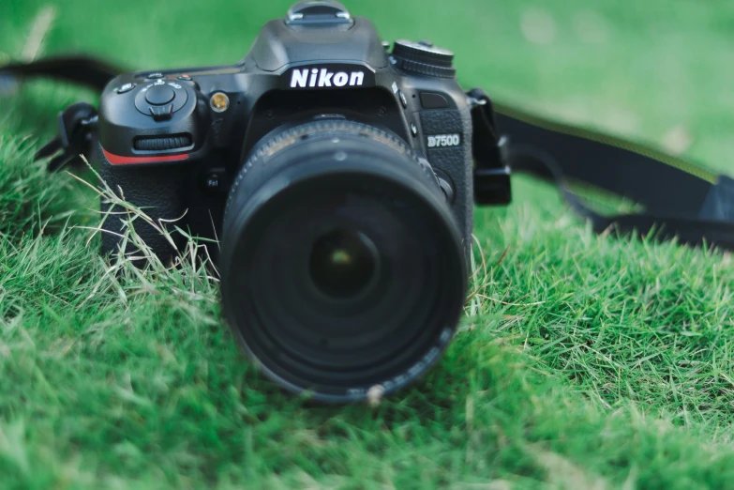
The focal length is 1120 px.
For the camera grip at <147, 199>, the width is 4.2 centimetres.
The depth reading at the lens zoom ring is 41.7 centimetres.
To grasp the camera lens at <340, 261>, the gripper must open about 8.6 centimetres.
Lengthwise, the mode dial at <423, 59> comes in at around 2.8 centimetres.
